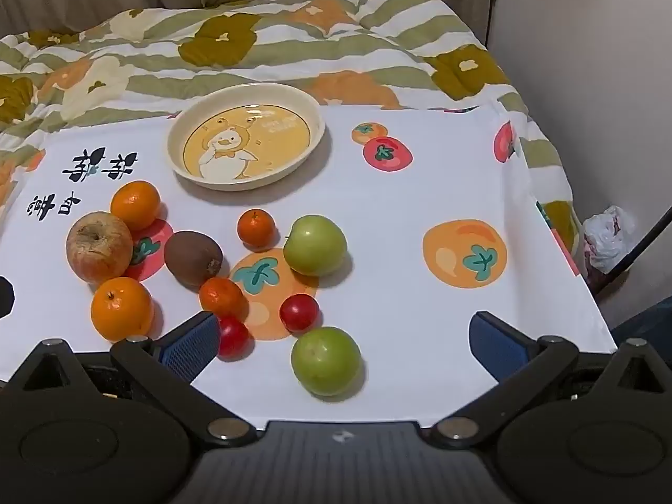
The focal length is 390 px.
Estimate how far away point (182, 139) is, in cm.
47.0
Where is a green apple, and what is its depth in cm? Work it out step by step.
Position in the image: (316, 244)
Opposite edges: (304, 275), (327, 218)
Apparent size = sqrt((327 - 304)^2 + (275 - 218)^2) = 61 px
Real size ≈ 5.4 cm
Depth = focal length * real size / apparent size = 390 * 5.4 / 61 = 34.5 cm
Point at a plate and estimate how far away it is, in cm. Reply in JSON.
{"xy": [241, 137], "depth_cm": 48.2}
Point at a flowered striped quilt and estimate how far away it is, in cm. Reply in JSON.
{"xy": [389, 45], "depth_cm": 92.0}
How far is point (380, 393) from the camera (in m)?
0.292
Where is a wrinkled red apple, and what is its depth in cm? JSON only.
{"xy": [98, 244], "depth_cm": 31.5}
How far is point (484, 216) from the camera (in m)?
0.407
